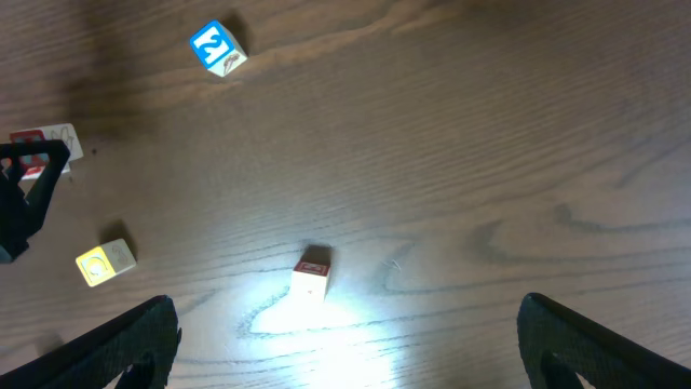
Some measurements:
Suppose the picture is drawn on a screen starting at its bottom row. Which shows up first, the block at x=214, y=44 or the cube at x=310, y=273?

the cube

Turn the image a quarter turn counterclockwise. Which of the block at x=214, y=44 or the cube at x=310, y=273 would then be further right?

the cube

